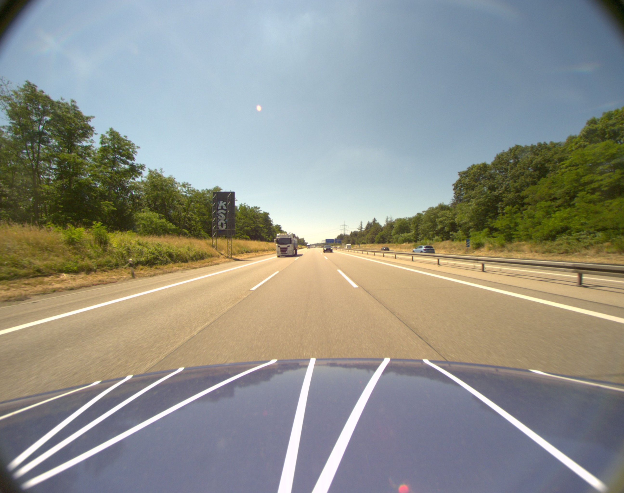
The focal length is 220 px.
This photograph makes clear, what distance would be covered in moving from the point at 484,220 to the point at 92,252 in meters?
62.2

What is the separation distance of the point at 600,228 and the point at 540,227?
6573 mm

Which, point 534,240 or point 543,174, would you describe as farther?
point 543,174

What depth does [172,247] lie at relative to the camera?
19453 mm

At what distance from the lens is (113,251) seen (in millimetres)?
13969

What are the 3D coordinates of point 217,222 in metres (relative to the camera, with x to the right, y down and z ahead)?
(-13.02, -3.61, 29.92)

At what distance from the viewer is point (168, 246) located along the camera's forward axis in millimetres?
19065

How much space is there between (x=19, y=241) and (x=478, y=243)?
51962 mm

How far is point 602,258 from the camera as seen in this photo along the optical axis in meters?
21.5

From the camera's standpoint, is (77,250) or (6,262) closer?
(6,262)

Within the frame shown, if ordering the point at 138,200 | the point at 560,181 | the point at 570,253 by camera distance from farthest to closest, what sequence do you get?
the point at 138,200 → the point at 560,181 → the point at 570,253

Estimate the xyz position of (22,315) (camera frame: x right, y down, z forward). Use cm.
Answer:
(-809, 185, 609)

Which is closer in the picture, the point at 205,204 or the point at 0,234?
the point at 0,234

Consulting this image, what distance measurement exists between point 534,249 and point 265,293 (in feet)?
122

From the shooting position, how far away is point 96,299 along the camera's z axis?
7.86 m

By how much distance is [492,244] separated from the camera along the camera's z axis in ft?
119

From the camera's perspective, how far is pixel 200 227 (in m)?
51.6

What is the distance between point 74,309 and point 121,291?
281cm

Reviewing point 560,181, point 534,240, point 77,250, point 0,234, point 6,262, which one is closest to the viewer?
point 6,262

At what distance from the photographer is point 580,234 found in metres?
25.1

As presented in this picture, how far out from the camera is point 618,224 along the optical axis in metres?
22.3

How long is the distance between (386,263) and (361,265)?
2477 millimetres

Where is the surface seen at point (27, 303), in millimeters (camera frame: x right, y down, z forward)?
(-9538, 1823, 7302)
